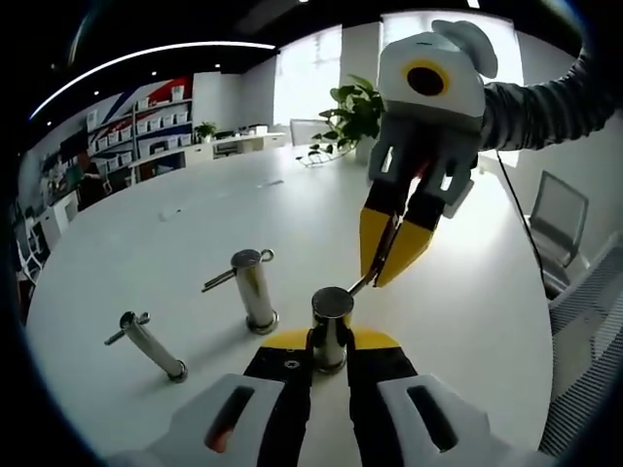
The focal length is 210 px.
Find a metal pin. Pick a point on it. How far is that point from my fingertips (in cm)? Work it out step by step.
Where the fingertips would meet: pixel (330, 334), depth ≈ 11.6 cm
Metal pin: pixel (332, 302), depth ≈ 9.6 cm
Ahead = object depth − fingertip depth = 9.6 − 11.6 = -2.0 cm
Right of the fingertips ≈ 0.0 cm
Down from the fingertips ≈ -2.8 cm
Total distance = √(ahead² + right² + down²) = √((-2.0)² + 0.0² + (-2.8)²) = 3.4 cm
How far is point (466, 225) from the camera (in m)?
0.328
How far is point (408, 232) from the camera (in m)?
0.121
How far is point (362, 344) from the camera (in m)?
0.088
